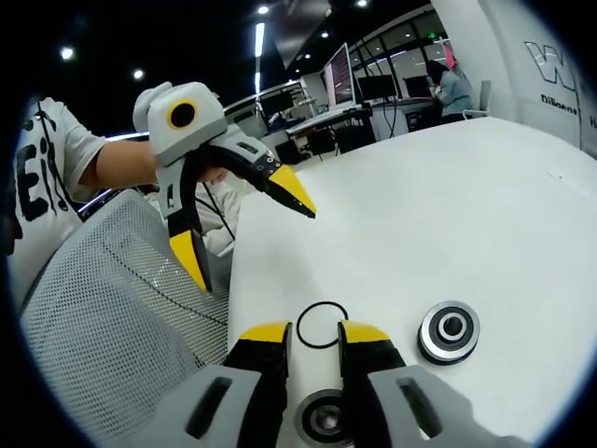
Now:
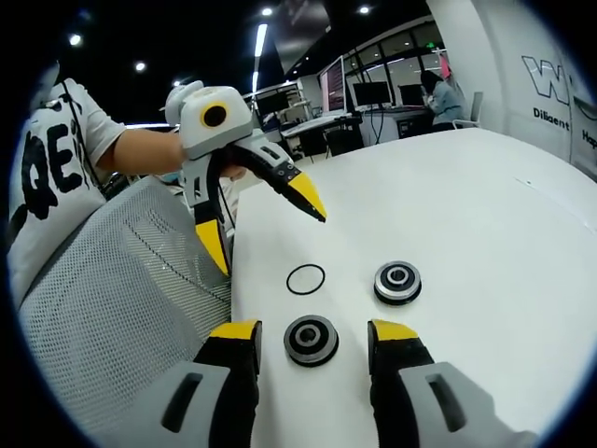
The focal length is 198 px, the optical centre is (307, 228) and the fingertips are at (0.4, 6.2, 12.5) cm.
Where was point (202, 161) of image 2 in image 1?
[176, 166]
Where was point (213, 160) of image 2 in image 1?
[187, 163]
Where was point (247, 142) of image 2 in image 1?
[222, 139]
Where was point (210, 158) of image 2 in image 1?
[184, 162]
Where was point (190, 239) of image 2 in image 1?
[170, 256]
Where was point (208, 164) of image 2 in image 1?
[182, 169]
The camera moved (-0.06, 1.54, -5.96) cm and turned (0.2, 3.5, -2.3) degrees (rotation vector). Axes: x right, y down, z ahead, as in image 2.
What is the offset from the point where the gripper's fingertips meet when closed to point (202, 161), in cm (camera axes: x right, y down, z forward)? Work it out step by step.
In image 1: (176, 166)
Lens distortion: too large to triangulate
Depth by eye: about 17.7 cm
Right of the camera: about -10.9 cm
Down from the camera: about -7.1 cm
From the fingertips = (right, down, depth) - fingertips = (-10.9, -7.1, 17.7) - (0.4, 6.2, 12.5) = (-11.3, -13.3, 5.2) cm
Would closing now pinch that exact spot? no
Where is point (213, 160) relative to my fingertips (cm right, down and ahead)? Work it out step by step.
In image 1: (187, 163)
Lens distortion: too large to triangulate
Depth by eye: about 18.7 cm
Right of the camera: about -10.1 cm
Down from the camera: about -7.4 cm
From the fingertips = (right, down, depth) - fingertips = (-10.1, -7.4, 18.7) - (0.4, 6.2, 12.5) = (-10.5, -13.6, 6.2) cm
Would closing now pinch that exact spot? no
